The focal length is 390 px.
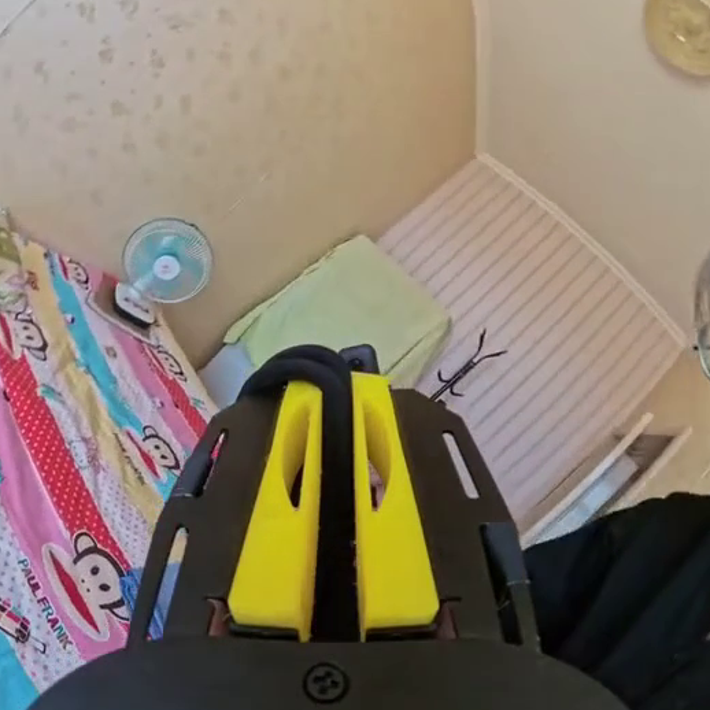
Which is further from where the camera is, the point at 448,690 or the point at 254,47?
the point at 254,47

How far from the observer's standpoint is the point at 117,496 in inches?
24.56

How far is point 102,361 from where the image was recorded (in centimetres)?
89.9

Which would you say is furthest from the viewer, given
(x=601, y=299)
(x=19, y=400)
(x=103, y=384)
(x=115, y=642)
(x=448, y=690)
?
(x=601, y=299)

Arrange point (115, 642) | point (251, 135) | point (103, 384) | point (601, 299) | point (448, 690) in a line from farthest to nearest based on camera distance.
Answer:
point (601, 299), point (251, 135), point (103, 384), point (115, 642), point (448, 690)

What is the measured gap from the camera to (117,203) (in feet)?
3.574

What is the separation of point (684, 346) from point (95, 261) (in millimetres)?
3116

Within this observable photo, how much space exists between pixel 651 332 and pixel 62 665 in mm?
2837

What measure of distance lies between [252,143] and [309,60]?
372mm

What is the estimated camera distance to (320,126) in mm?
1444

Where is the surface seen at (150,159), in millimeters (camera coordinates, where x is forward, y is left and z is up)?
(1068, 660, 647)

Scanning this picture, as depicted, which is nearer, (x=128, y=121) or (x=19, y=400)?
(x=19, y=400)

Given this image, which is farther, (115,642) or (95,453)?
(95,453)

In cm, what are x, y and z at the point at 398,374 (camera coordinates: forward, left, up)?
(190.9, -21.5, -9.7)

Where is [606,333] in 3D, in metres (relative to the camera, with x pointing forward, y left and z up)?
(2.039, -1.508, 0.148)

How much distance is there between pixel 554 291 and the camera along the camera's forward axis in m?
2.143

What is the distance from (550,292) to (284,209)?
5.203 feet

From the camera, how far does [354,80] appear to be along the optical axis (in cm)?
135.4

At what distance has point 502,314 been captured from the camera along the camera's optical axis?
7.115ft

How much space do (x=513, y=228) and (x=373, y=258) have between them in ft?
3.089

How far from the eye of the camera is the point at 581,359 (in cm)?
204.0

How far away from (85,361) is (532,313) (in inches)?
85.85

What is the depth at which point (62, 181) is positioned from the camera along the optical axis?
89.0 centimetres
